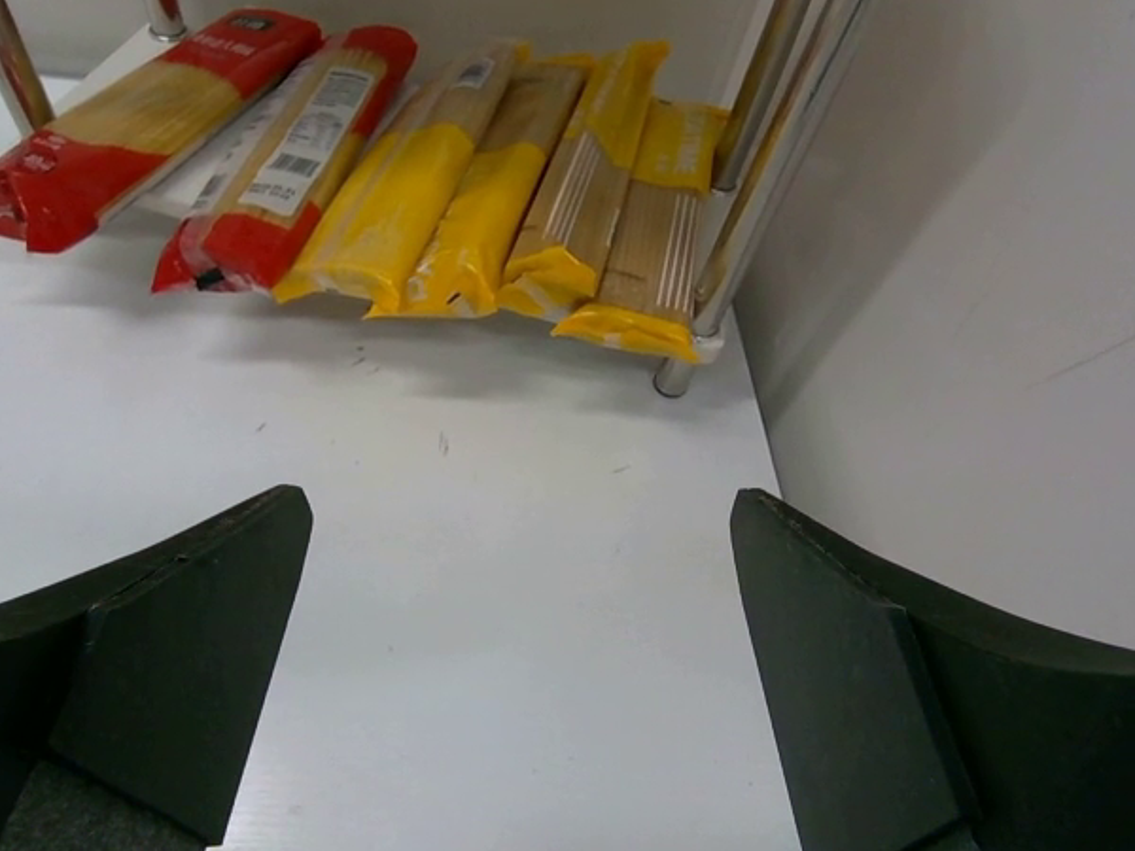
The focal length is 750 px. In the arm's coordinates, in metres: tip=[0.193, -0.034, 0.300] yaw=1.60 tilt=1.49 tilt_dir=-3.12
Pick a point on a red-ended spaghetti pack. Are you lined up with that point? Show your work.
Red-ended spaghetti pack: at (48, 193)
Spot straight below the gripper: (456, 763)
Error right in the picture ~ -0.263 m
Error up in the picture ~ 0.275 m
Picture right, in the arm's axes = (cos(yaw), sin(yaw)) = (cos(1.60), sin(1.60)) = (-0.029, 1.000)
Picture up, in the arm's axes = (-sin(yaw), cos(yaw)) = (-1.000, -0.029)
Move = error right * picture right + error up * picture up = -0.263 * (-0.029, 1.000) + 0.275 * (-1.000, -0.029) = (-0.267, -0.271) m
New position = tip + move = (0.193, -0.034) + (-0.267, -0.271) = (-0.074, -0.305) m
Length of the move = sqrt((-0.267)**2 + (-0.271)**2) = 0.380 m
Lined up (within 0.02 m)? 0.380 >= 0.02, so no
